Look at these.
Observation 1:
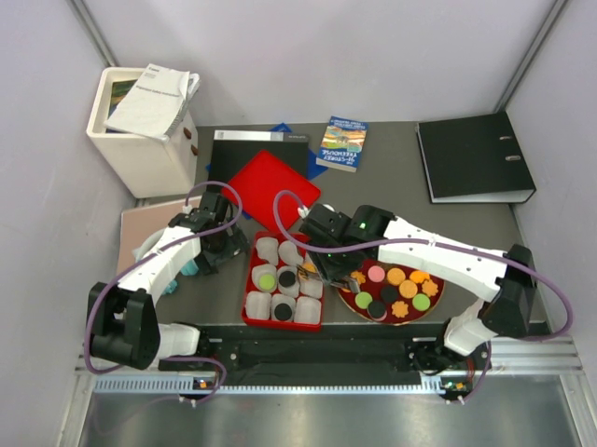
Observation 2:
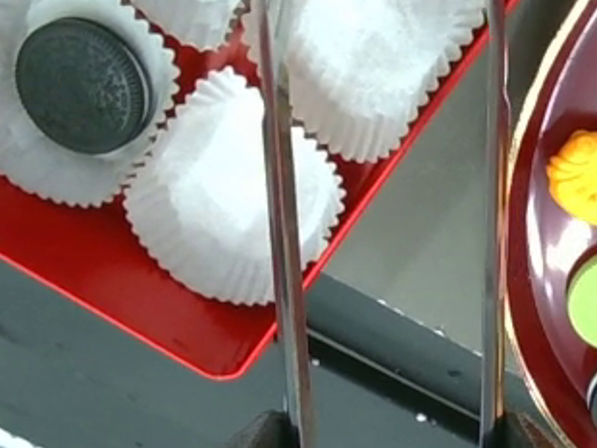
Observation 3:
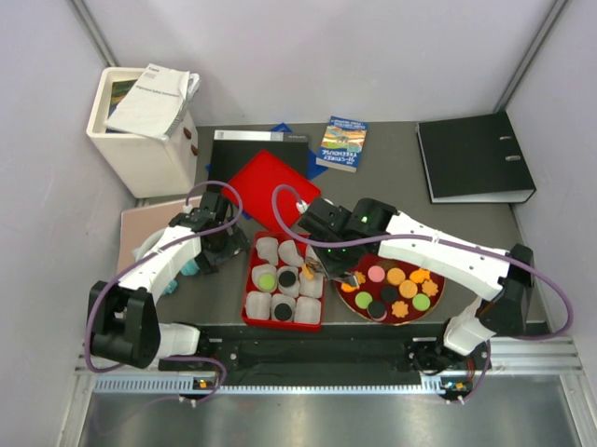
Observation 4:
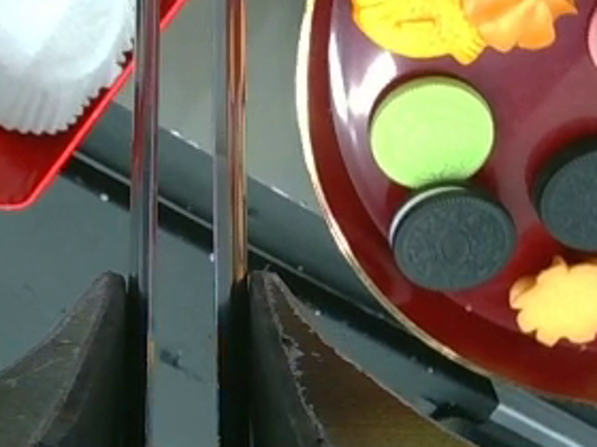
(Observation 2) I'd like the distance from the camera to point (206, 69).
27.1 centimeters.
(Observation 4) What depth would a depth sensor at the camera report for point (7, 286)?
35.7 centimeters.
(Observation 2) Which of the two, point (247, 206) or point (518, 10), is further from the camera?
Point (247, 206).
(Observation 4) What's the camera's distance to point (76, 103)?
28.9 centimeters.
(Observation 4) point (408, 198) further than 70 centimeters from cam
No.
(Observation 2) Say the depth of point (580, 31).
24.0 centimeters.
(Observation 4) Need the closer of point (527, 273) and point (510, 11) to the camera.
Point (510, 11).
